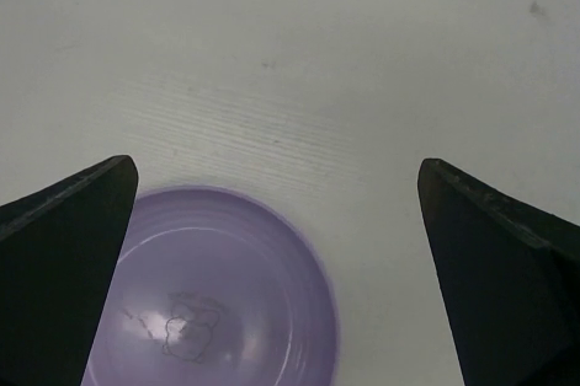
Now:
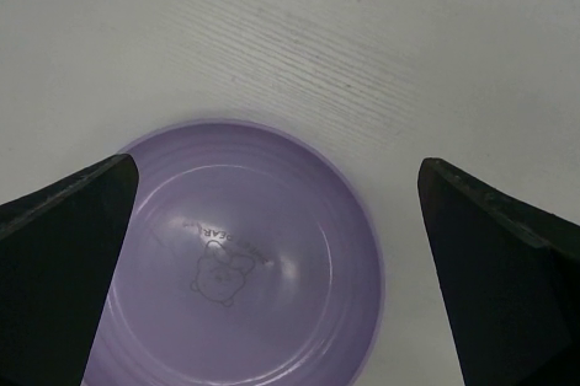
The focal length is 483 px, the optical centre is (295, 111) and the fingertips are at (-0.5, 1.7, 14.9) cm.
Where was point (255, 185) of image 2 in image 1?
[209, 243]
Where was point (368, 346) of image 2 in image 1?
out of view
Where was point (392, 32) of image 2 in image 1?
[305, 90]
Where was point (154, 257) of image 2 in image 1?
[124, 328]
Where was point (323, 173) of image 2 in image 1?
[267, 221]
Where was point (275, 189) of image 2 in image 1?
[227, 244]
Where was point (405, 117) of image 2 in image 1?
[330, 160]
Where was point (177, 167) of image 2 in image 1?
[139, 236]
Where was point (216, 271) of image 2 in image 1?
[184, 330]
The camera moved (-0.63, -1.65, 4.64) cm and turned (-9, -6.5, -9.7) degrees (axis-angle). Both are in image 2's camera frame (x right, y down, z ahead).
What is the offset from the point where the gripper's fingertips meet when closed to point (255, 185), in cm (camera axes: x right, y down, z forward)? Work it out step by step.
In image 1: (209, 243)
Lens distortion: small
With the camera's turn undone = (209, 243) rotated by (9, 6.5, 9.7) degrees = (252, 152)
Disparity in y = 152 - 185 = -33 px
Pixels from centre = 152 - 111 = 41 px
Depth = (focal length * move down - pixels from centre * move ahead) / disparity = (483 * (-1.65) - 41 * 4.64) / (-33) = (-796.95 - 190.24) / (-33) = -987.19 / (-33) = 29.9 cm
Right of the camera = (x - centre x) * depth / focal length = (255 - 295) * 29.9 / 483 = -2.5 cm
Down from the camera = (y - centre y) * depth / focal length = (185 - 111) * 29.9 / 483 = 4.6 cm
Offset = (right, down, depth) - fingertips = (-2.5, 4.6, 29.9) - (-0.5, 1.7, 14.9) = (-2.0, 2.9, 15.0) cm
Would closing now pinch that exact spot? no
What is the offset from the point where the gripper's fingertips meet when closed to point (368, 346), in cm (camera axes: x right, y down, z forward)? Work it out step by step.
In image 1: out of view, so can't triangulate
Estimated depth: about 28.8 cm
Right of the camera: about 4.4 cm
Down from the camera: about 14.2 cm
Offset = (right, down, depth) - fingertips = (4.4, 14.2, 28.8) - (-0.5, 1.7, 14.9) = (4.9, 12.5, 13.9) cm
Would closing now pinch that exact spot? no
